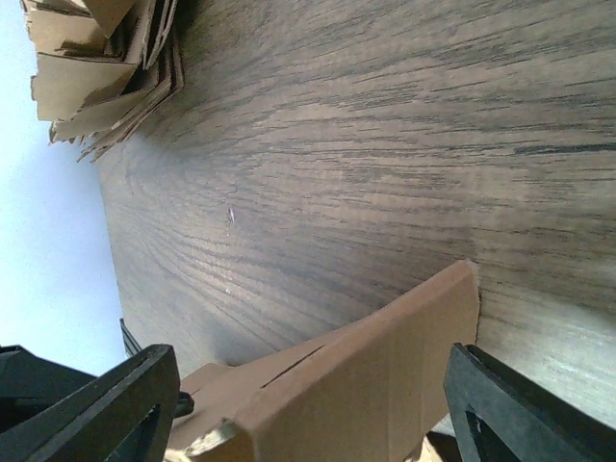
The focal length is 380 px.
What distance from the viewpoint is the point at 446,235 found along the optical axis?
130 millimetres

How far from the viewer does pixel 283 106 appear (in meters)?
0.191

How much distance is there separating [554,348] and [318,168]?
0.116 m

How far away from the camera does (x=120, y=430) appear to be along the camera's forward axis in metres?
0.074

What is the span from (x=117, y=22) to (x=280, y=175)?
0.170 m

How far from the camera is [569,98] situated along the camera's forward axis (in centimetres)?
9.4

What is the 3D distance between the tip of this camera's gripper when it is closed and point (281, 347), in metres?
0.150

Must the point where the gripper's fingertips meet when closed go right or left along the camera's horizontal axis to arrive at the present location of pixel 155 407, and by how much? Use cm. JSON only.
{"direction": "left", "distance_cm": 3.7}

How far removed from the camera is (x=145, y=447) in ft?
0.271

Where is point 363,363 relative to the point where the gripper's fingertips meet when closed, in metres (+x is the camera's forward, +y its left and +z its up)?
(0.003, -0.013, 0.000)

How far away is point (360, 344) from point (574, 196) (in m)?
0.068

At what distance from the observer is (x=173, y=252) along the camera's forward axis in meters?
0.382

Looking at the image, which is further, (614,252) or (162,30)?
(162,30)

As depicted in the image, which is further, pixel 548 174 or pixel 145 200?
pixel 145 200

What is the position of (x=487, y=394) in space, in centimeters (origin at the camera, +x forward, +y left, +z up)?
(7.8, -3.8, -3.4)

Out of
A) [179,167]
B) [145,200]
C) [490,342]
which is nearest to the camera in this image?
[490,342]

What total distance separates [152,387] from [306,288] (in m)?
0.124

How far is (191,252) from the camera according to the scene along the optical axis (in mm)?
342

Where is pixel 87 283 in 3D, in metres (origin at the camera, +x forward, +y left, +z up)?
(0.703, 0.414, -0.099)

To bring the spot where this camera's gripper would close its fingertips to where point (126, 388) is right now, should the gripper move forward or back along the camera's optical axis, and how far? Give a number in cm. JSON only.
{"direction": "back", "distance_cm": 2.3}

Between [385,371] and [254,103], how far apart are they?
6.41 inches

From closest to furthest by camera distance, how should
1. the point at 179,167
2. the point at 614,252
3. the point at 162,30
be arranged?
the point at 614,252
the point at 162,30
the point at 179,167

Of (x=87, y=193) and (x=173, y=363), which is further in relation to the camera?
(x=87, y=193)

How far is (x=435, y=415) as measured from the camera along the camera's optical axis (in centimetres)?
12.4

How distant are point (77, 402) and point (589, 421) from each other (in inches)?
3.31

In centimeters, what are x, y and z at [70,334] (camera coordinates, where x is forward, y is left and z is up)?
(70.3, 44.5, -19.6)

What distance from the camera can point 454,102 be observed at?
118 millimetres
